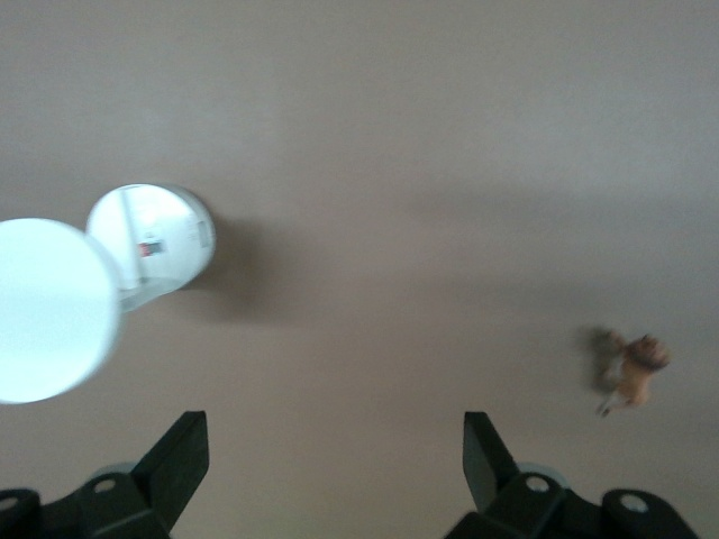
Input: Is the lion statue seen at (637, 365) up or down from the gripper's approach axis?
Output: Down.
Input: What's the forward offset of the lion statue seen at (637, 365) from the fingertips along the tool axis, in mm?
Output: 311 mm.
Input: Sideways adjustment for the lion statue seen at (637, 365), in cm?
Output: Right by 31.5 cm.
